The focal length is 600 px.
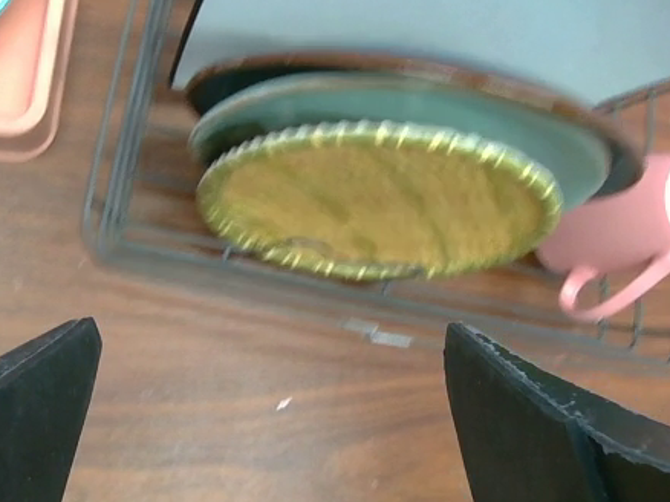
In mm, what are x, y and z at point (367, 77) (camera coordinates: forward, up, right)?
(205, 60, 11)

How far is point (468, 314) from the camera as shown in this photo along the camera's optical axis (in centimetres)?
44.4

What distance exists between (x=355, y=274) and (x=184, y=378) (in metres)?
0.12

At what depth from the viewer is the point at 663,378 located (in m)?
0.52

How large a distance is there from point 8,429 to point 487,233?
0.835 ft

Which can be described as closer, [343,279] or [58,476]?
[58,476]

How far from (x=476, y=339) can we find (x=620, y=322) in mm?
433

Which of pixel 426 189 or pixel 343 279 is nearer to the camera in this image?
pixel 426 189

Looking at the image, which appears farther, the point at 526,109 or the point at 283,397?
the point at 283,397

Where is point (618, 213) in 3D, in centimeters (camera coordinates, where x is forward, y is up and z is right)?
(38.2, 2.4, 17.8)

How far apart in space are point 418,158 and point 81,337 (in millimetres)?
152

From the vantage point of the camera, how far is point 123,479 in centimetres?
33.4

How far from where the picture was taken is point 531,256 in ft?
1.55

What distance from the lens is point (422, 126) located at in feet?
0.74

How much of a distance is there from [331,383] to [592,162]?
0.22m

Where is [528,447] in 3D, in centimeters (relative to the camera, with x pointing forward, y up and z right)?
(9.9, -3.2, 3.1)

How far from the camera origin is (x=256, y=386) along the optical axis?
1.219 ft

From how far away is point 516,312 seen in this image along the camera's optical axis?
0.46 m

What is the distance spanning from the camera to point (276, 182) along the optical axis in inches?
10.71

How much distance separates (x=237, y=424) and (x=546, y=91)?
0.26 m

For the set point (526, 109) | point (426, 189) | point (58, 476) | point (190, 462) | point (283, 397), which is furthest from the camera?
point (283, 397)

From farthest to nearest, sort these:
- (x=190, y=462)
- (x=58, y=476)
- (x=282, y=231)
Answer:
(x=190, y=462) > (x=282, y=231) > (x=58, y=476)

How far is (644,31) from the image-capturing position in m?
0.25
